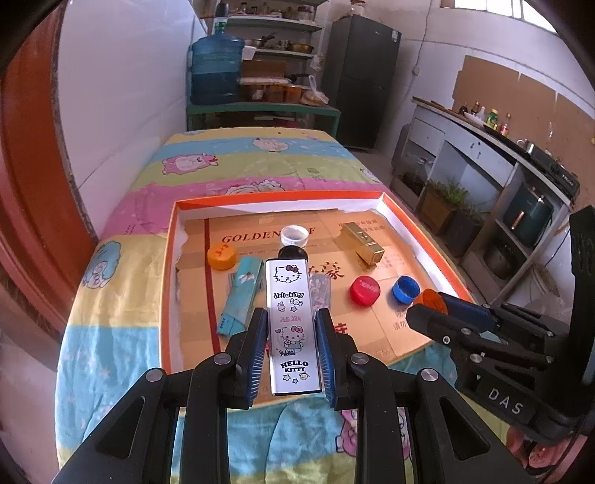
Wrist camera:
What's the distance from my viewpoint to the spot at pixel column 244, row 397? roughly 6.4 cm
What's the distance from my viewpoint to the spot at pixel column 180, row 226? roughly 24.9 cm
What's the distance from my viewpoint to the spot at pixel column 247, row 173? roughly 37.9 cm
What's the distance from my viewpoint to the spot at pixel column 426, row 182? roughly 124.7 cm
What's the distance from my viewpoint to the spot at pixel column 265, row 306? roughly 19.8 cm
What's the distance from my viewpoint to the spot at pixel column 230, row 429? roughly 12.2 cm
